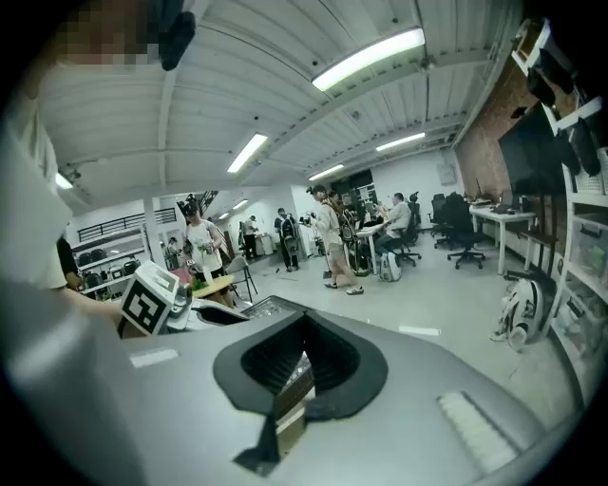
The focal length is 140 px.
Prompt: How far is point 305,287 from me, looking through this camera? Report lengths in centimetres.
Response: 248.3cm

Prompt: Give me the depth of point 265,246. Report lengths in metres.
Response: 5.119m

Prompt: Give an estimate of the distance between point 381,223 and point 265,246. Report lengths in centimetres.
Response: 389.0cm

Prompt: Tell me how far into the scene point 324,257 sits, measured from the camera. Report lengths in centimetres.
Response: 405.8cm

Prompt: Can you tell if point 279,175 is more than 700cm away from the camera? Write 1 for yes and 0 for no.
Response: 0

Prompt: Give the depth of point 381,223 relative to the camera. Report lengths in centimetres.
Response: 283.2cm

